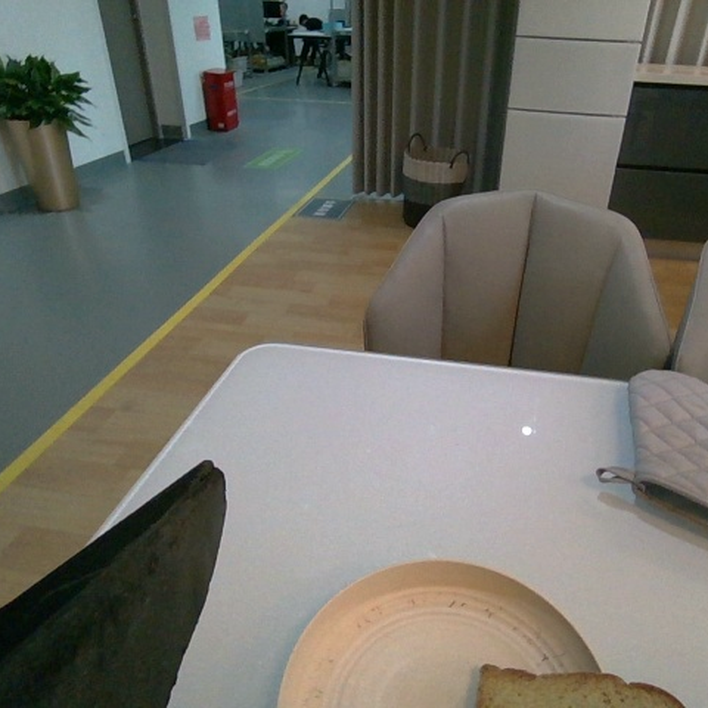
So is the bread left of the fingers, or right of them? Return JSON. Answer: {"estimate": "right"}
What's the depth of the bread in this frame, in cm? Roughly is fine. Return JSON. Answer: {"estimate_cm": 41}
